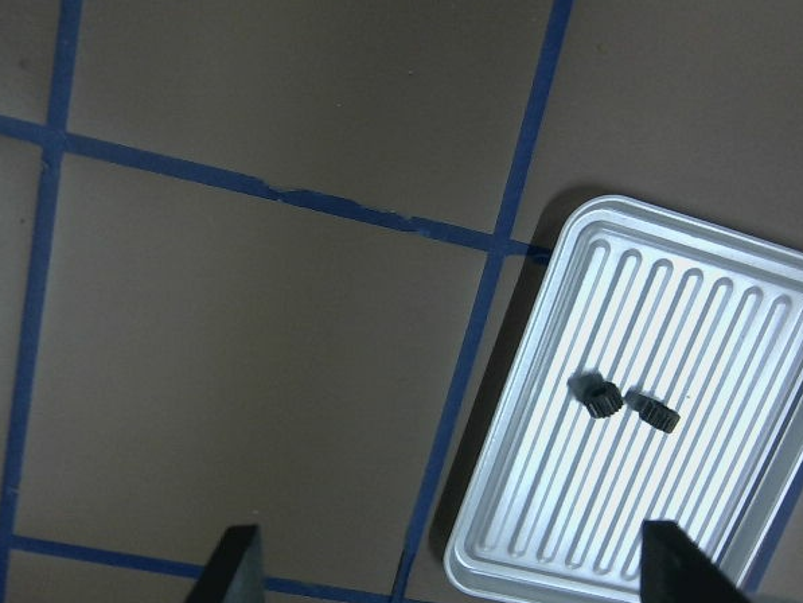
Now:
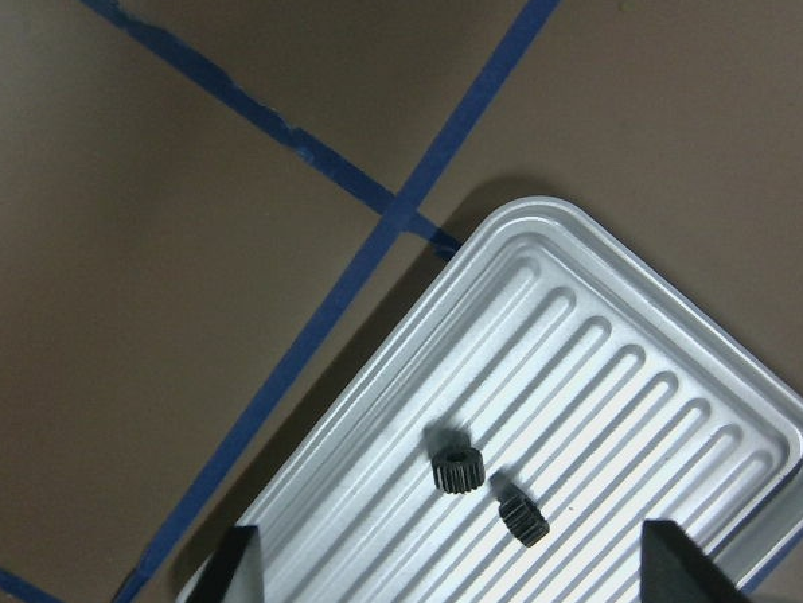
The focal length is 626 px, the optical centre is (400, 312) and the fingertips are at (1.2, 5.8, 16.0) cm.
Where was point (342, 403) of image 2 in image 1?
[508, 385]
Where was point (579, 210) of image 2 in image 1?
[622, 197]
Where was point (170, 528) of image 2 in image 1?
[418, 514]
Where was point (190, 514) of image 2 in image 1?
[428, 500]
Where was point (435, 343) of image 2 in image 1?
[554, 322]
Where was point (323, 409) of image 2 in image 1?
[498, 394]
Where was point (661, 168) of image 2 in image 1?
[667, 143]
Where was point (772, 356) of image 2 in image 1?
[792, 237]
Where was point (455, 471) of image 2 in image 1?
[602, 401]
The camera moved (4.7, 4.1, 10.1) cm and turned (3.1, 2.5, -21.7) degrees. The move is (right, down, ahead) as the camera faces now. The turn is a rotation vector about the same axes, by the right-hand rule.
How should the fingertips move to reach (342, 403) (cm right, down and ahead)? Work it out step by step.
In image 1: (508, 385)
Lens distortion: small
Without the rotation = (508, 385) rotated by (-3.1, -2.5, 21.7) degrees = (441, 448)
Disparity in x = 441 − 342 = 99 px
Pixels from centre = 441 − 400 = 41 px
Depth = (focal length × move right − pixels from centre × move ahead) ÷ disparity = (626 × 4.7 − 41 × 10.1) ÷ 99 = (2942.2 − 414.1) ÷ 99 = 2528.1 ÷ 99 = 25.5 cm
Right of the camera = (x − centre x) × depth ÷ focal length = (342 − 400) × 25.5 ÷ 626 = -2.4 cm
Down from the camera = (y − centre y) × depth ÷ focal length = (403 − 312) × 25.5 ÷ 626 = 3.7 cm
From the fingertips = (right, down, depth) − fingertips = (-2.4, 3.7, 25.5) − (1.2, 5.8, 16.0) = (-3.6, -2.1, 9.5) cm
Between the fingers? no
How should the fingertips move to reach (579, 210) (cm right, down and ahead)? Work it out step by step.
In image 1: (622, 197)
Lens distortion: small
Without the rotation = (622, 197) rotated by (-3.1, -2.5, 21.7) degrees = (611, 315)
Disparity in y = 315 − 210 = 105 px
Pixels from centre = 315 − 312 = 3 px
Depth = (focal length × move down − pixels from centre × move ahead) ÷ disparity = (626 × 4.1 − 3 × 10.1) ÷ 105 = (2566.6 − 30.3) ÷ 105 = 2536.3 ÷ 105 = 24.2 cm
Right of the camera = (x − centre x) × depth ÷ focal length = (579 − 400) × 24.2 ÷ 626 = 6.9 cm
Down from the camera = (y − centre y) × depth ÷ focal length = (210 − 312) × 24.2 ÷ 626 = -3.9 cm
From the fingertips = (right, down, depth) − fingertips = (6.9, -3.9, 24.2) − (1.2, 5.8, 16.0) = (5.7, -9.7, 8.2) cm
Between the fingers? no
